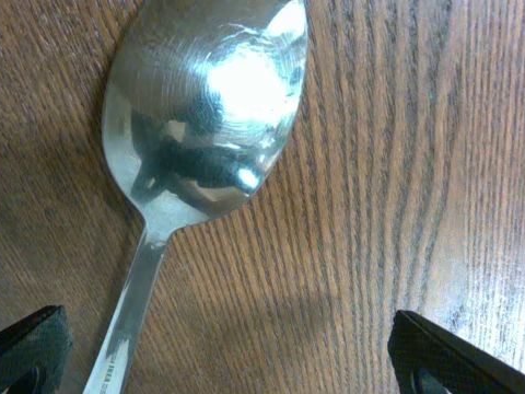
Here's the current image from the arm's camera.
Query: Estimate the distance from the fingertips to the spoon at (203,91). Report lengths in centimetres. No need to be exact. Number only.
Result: 6
